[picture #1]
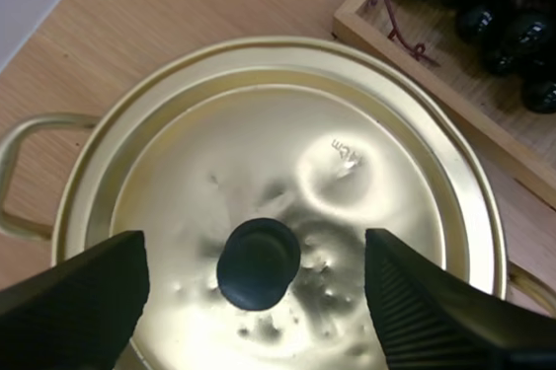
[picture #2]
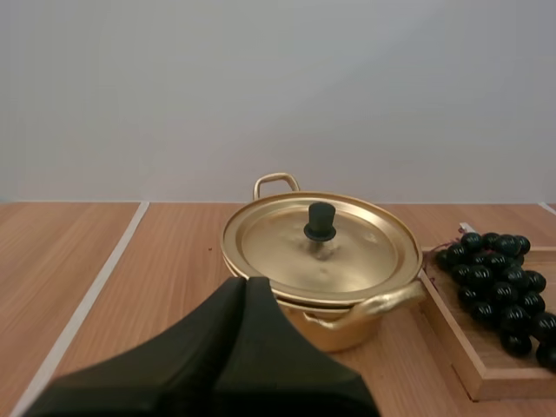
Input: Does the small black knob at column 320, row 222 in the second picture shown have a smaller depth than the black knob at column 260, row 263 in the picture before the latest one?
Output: no
